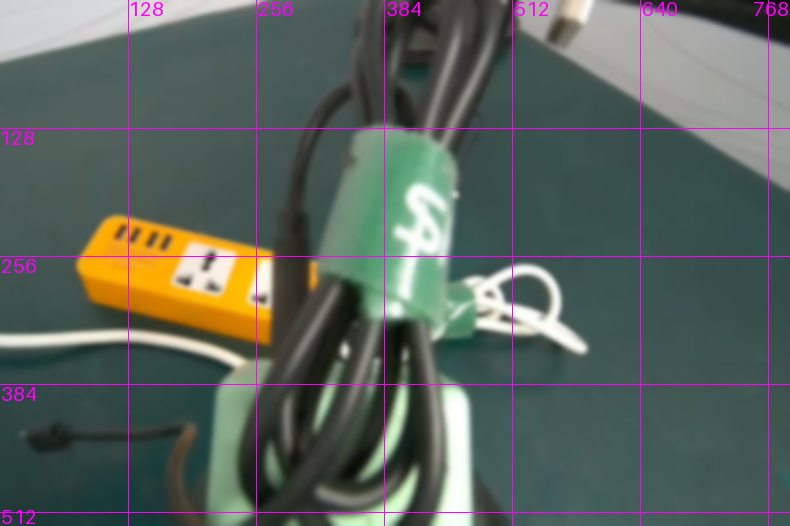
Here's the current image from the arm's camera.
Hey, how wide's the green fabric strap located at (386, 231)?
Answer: about 19 mm
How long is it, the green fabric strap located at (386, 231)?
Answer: about 28 mm
